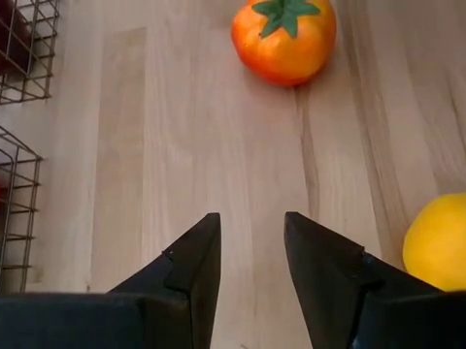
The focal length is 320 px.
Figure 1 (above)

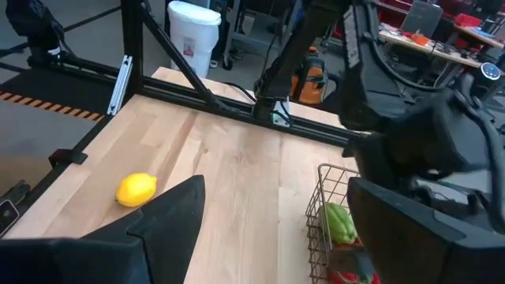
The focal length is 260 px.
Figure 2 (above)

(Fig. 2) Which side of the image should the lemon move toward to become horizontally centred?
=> Right
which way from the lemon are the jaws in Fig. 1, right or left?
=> Left
